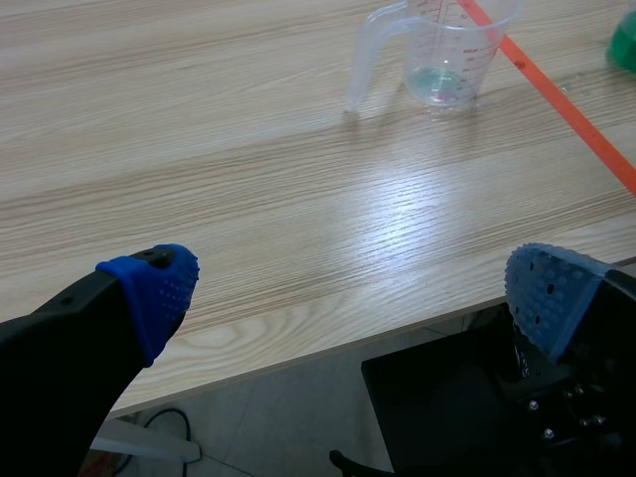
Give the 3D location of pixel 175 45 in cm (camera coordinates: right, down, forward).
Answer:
(-16.4, -22.7, 43.7)

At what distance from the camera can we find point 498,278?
0.275 meters

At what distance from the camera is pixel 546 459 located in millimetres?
397

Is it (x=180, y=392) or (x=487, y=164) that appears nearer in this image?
(x=180, y=392)

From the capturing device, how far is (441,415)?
0.436 metres

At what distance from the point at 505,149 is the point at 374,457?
0.701 metres

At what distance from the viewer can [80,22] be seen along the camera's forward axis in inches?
18.41

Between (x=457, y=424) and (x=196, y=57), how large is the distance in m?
0.496

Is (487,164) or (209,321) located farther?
(487,164)

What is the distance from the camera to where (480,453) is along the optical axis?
0.412 metres

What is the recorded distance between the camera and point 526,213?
30.2 centimetres

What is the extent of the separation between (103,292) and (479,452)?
0.448 m

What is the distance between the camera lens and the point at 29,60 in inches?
17.04

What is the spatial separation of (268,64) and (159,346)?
1.257ft

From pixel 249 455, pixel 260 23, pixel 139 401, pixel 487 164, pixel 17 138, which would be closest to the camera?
pixel 139 401

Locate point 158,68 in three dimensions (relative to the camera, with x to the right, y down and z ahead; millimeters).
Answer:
(-175, -192, 417)

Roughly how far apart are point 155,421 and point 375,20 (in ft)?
2.912

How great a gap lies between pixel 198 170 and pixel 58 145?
14.5 centimetres

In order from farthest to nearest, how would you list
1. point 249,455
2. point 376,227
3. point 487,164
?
point 249,455 > point 487,164 > point 376,227

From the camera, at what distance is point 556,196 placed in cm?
31.0

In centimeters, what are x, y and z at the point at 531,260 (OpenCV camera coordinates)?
(5.4, 0.4, 10.0)

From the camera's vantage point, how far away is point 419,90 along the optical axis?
36.2cm

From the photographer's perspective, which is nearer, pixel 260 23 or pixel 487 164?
pixel 487 164
